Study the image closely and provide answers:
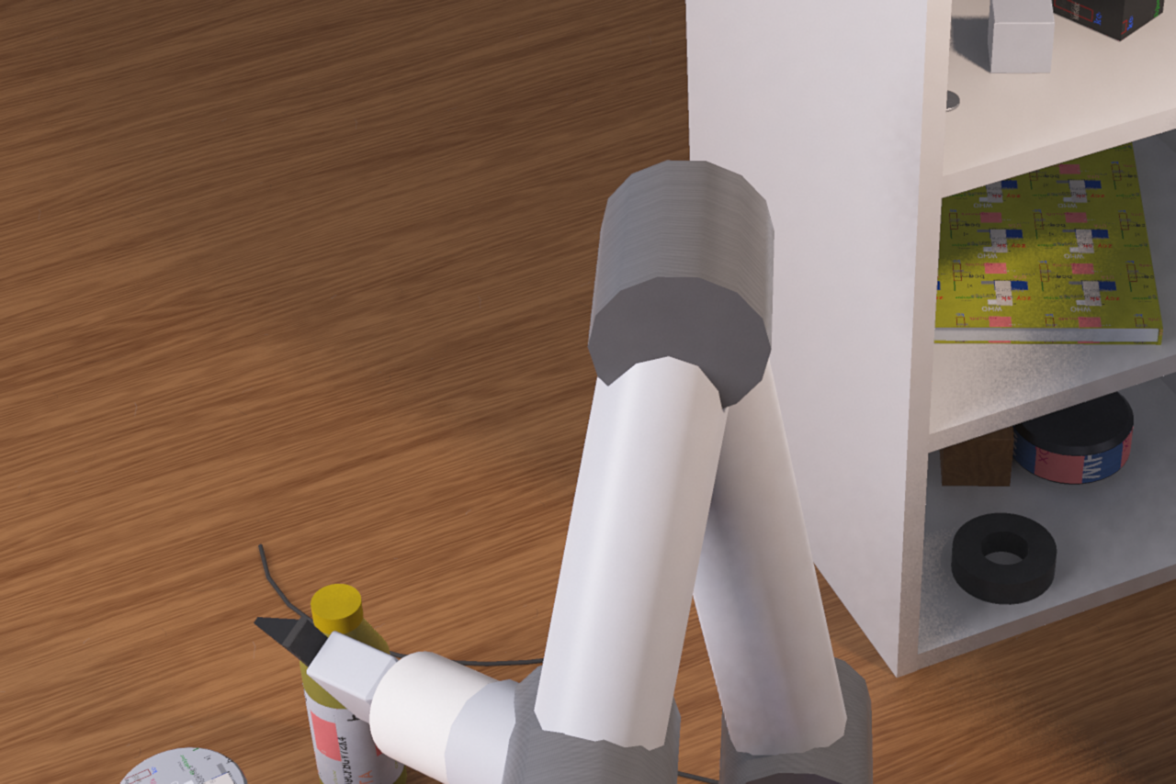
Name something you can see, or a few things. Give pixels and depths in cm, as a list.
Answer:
- book (1049, 258): 162.4 cm

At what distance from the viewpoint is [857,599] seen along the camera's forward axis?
167.4 cm

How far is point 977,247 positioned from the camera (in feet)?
5.370

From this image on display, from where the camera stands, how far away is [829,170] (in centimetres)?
150.8

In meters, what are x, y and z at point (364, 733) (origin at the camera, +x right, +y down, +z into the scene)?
(-0.136, 0.207, 1.537)

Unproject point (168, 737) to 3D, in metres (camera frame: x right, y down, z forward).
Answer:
(-0.271, 0.223, 1.637)

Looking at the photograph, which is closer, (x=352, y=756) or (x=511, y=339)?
(x=352, y=756)

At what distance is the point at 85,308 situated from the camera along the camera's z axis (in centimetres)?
199.0

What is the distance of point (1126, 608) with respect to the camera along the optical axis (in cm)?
168.6

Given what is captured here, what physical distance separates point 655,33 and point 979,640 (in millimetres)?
792

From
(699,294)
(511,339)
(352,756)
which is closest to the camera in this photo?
(699,294)

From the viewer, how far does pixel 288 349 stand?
193.8 cm

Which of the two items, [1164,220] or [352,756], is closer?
[352,756]

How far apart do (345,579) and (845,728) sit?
456 millimetres

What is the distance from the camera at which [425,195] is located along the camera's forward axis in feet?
6.839

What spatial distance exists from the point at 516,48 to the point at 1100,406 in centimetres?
71.3

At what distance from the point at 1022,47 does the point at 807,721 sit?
408 millimetres

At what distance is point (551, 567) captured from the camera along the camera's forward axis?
68.54 inches
